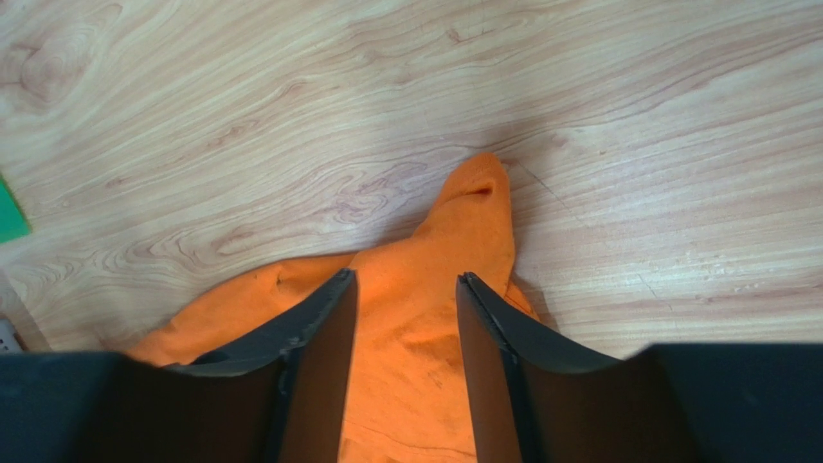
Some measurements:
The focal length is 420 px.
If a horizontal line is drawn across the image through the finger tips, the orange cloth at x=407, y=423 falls below it.
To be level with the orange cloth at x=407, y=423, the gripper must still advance 0.008 metres.
